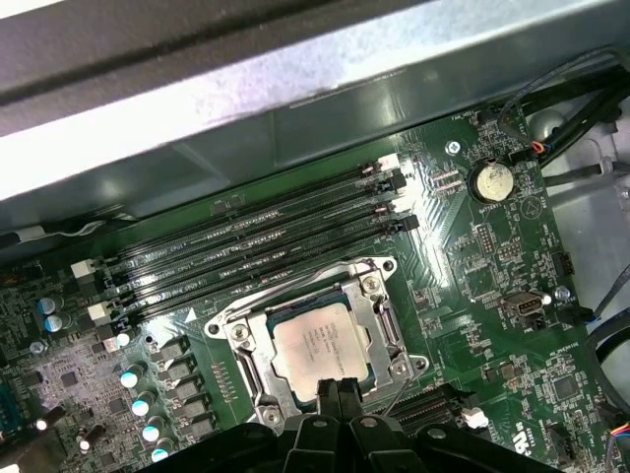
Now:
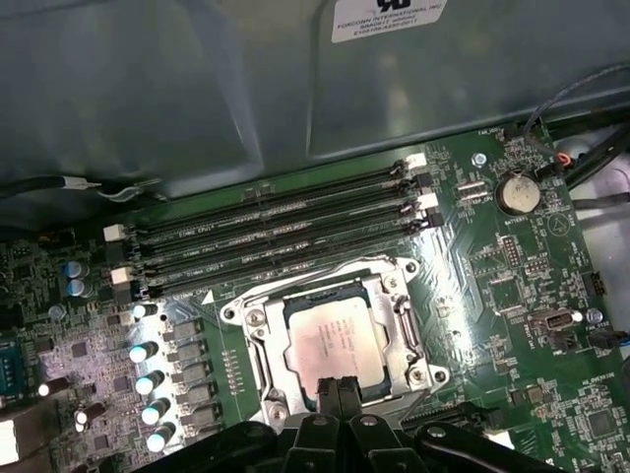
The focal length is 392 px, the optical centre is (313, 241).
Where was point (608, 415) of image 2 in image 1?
[571, 379]
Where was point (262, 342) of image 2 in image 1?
[249, 353]
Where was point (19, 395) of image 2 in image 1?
[17, 428]
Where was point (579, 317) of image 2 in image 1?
[548, 300]
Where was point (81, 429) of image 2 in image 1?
[85, 451]
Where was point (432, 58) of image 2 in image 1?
[401, 89]
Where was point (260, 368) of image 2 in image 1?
[250, 377]
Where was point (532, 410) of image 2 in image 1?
[504, 383]
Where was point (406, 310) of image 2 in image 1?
[385, 310]
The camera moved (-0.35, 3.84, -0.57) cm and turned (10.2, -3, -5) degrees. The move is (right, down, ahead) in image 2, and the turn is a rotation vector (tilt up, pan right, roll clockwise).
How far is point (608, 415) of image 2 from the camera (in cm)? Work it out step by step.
Match in image 1: (571, 379)
Lens distortion: small
Corrected for the turn = (571, 379) rotated by (-10.2, 3, 5) degrees = (609, 498)
Shift in y = 498 - 415 = 83 px
Pixels from centre = 498 - 241 = 257 px
Depth = (focal length * move down - pixels from centre * move ahead) / shift = (392 * 3.84 - 257 * (-0.57)) / 83 = (1505.28 - (-146.49)) / 83 = 1651.77 / 83 = 19.9 cm
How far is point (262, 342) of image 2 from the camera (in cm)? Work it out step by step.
Match in image 1: (249, 353)
Lens distortion: small
Corrected for the turn = (249, 353) rotated by (-10.2, 3, 5) degrees = (253, 426)
Shift in y = 426 - 342 = 84 px
Pixels from centre = 426 - 241 = 185 px
Depth = (focal length * move down - pixels from centre * move ahead) / shift = (392 * 3.84 - 185 * (-0.57)) / 84 = (1505.28 - (-105.45)) / 84 = 1610.73 / 84 = 19.2 cm
